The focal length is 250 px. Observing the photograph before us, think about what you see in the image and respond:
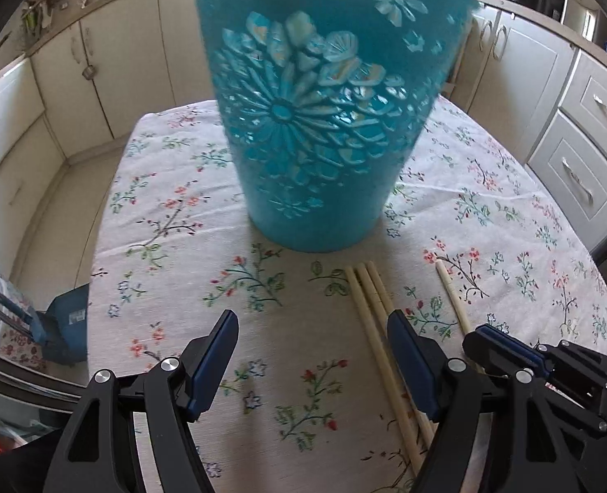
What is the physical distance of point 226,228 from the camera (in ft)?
0.564

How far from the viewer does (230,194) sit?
0.191m

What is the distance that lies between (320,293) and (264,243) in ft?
0.166

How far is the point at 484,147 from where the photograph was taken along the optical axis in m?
0.265

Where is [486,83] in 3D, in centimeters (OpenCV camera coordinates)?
(62.6, -56.8, 56.7)

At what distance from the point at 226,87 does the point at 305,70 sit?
0.036m

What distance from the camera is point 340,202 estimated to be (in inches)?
4.77

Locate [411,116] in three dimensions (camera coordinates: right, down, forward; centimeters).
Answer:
(4.2, -5.2, 8.4)

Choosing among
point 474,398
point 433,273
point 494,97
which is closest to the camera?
point 474,398

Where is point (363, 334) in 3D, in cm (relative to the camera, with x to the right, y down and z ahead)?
(3.4, 5.0, 13.5)

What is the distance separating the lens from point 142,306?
0.441 ft

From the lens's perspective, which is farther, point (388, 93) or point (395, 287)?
point (395, 287)

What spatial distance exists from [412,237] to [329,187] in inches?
3.75

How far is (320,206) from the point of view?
0.123 metres

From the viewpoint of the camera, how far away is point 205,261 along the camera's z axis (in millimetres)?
157

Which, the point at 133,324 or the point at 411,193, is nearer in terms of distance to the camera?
the point at 133,324

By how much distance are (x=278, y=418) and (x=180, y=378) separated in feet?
0.207

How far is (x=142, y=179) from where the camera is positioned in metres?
0.196

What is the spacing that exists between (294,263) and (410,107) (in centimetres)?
11.2

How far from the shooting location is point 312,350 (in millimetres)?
129

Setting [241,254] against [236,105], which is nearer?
[236,105]

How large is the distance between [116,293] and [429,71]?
0.209 metres

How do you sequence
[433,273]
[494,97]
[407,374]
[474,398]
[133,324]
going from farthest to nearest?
[494,97] → [433,273] → [133,324] → [407,374] → [474,398]
